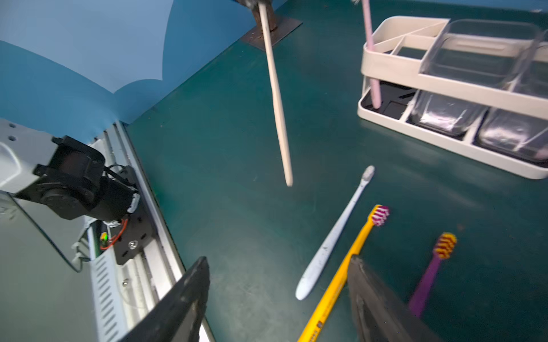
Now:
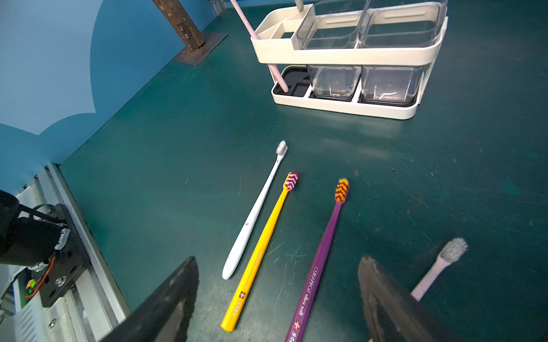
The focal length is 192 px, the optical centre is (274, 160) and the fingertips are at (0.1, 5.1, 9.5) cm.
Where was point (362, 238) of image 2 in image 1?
[465, 307]
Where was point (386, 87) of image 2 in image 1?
[513, 133]
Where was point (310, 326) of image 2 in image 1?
out of view
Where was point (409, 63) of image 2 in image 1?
out of view
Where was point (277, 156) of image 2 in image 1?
[361, 180]
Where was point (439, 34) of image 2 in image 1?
out of view
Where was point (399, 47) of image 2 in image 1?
out of view
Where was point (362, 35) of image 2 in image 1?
[522, 76]
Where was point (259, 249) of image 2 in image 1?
[338, 281]
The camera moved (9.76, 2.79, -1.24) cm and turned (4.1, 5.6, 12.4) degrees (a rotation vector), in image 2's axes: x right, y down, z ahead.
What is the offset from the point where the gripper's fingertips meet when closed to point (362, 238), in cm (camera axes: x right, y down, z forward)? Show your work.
Match in image 1: (465, 307)
Lens distortion: small
Without the rotation = (465, 307) rotated by (-4.1, -5.6, -12.4) degrees = (465, 273)
Parallax in x = 465 - 362 = 103 px
Pixels from centre = 465 - 274 = 191 px
Depth = (focal length * move right - pixels from centre * move ahead) / parallax = (192 * 9.76 - 191 * (-1.24)) / 103 = (1873.92 - (-236.84)) / 103 = 2110.76 / 103 = 20.5 cm
Right of the camera ≈ 9.4 cm
Down from the camera ≈ 7.8 cm
Offset = (right, down, depth) - fingertips = (9.4, 7.8, 20.5) - (0.1, 5.1, 9.5) = (9.3, 2.7, 11.0) cm
Would closing now pinch that exact spot? no
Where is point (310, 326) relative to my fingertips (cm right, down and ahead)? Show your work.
Match in image 1: out of view, so can't triangulate
Estimated depth ≈ 18.5 cm
Right of the camera ≈ 3.4 cm
Down from the camera ≈ 15.0 cm
Offset = (right, down, depth) - fingertips = (3.4, 15.0, 18.5) - (0.1, 5.1, 9.5) = (3.3, 9.9, 9.0) cm
Would closing now pinch that exact spot? no
